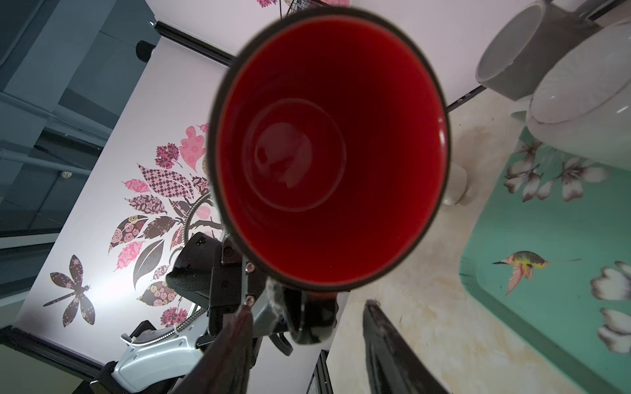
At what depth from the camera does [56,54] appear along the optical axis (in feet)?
5.396

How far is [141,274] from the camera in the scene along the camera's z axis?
0.722 meters

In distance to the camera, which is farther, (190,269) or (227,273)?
(190,269)

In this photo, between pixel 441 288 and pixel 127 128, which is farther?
pixel 127 128

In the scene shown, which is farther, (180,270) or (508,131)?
(508,131)

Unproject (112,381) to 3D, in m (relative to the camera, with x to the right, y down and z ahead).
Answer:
(-0.283, 0.260, 0.321)

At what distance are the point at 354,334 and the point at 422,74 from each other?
0.637 m

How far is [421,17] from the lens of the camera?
1.393 ft

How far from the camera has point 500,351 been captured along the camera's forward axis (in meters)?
0.242

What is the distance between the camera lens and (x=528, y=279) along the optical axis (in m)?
0.240

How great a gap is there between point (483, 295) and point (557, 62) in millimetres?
247

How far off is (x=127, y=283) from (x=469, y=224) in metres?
0.949

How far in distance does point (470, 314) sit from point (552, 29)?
305 mm

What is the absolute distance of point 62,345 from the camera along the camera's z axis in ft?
2.253

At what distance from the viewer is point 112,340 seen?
2.286ft

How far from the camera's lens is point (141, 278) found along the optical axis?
0.721 metres

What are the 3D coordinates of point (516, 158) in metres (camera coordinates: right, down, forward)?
(0.287, -0.040, 0.303)
